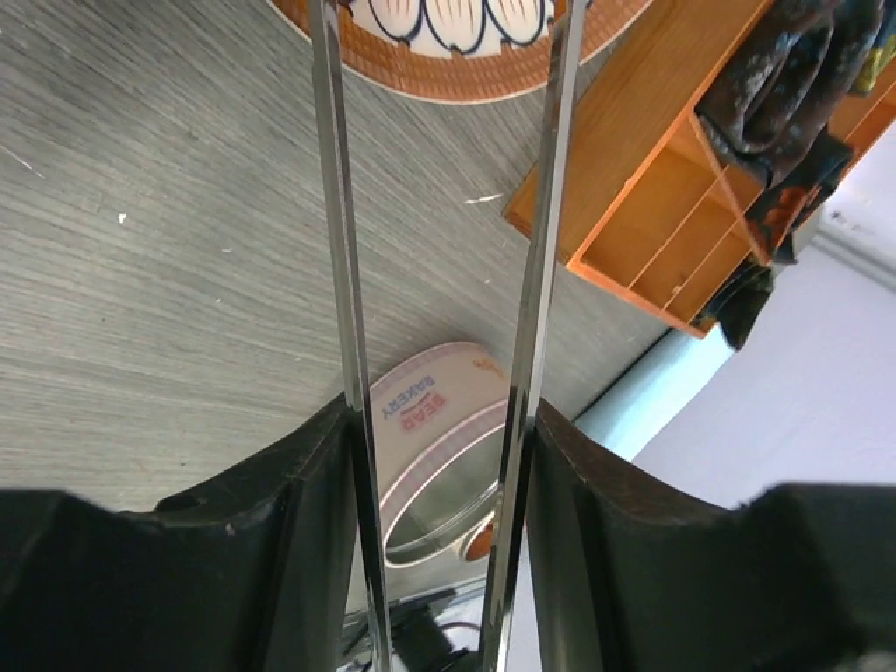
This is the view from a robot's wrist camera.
**Is the separation between the flowered plate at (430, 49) and the tool tip below 15 centimetres? Answer in JSON.**
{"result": true}

